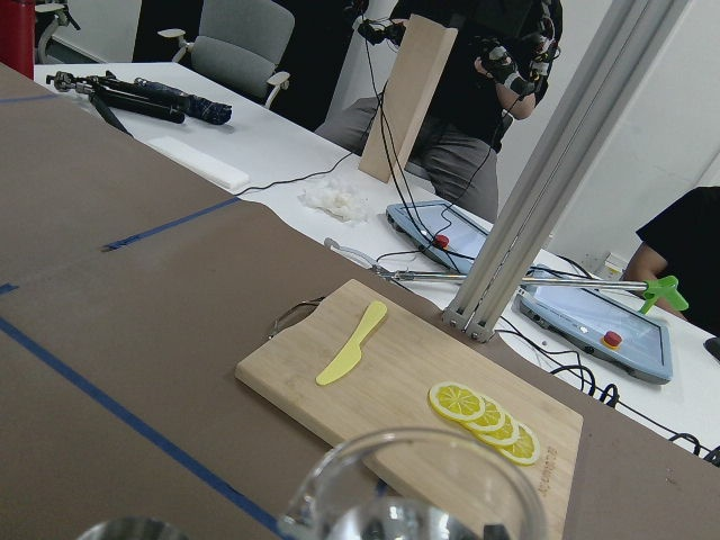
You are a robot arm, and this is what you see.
Estimate, in the real 3D scene, the distance from the point at (x=527, y=357) to the point at (x=611, y=102). Measure in mm. -> 491 mm
How far is the point at (x=611, y=102) from where the picture was taken? Measure in mm. -> 529 mm
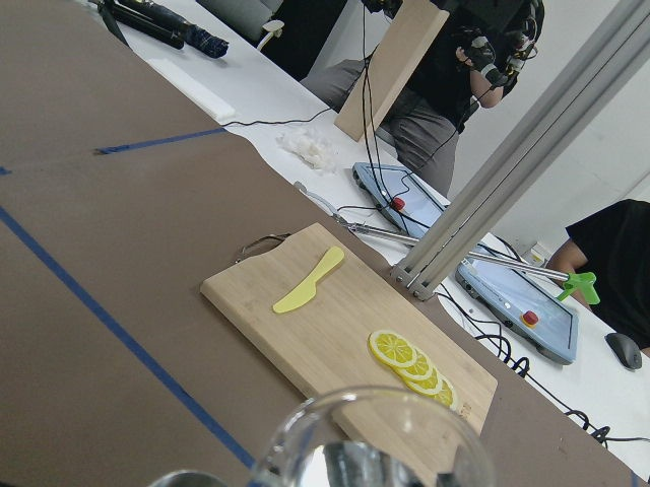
Estimate, in the real 3D scene, the distance from the point at (x=503, y=318) to the point at (x=622, y=297). Measure in mm. -> 792 mm
How far is the point at (x=622, y=297) from where the picture was taken? Measure in mm. -> 1514 mm
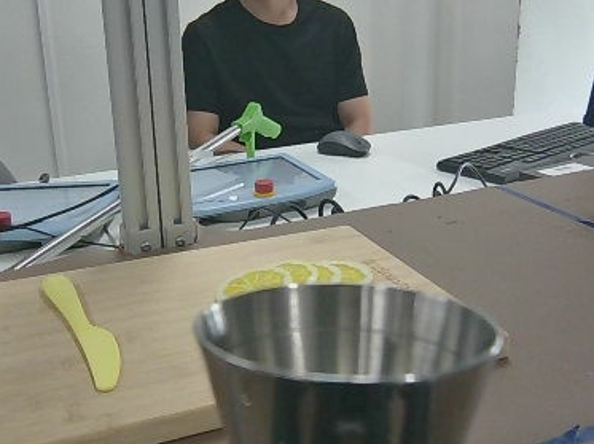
Estimate, in the real 3D scene, the distance from the point at (x=333, y=269) to the point at (x=42, y=11). Measure in mm. -> 2108 mm
How far is the point at (x=249, y=172) from where the picture was taken? Measure in mm. -> 1221 mm
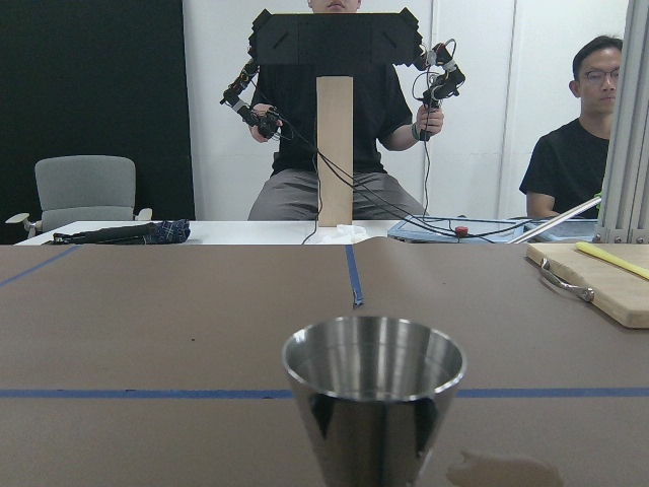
Estimate, in the real 3D scene, the distance from the point at (x=489, y=284) to the point at (x=53, y=222). Measure in mm. -> 2260 mm
How far is the point at (x=106, y=130) from where the picture was taken? Measure in mm. -> 2347 mm
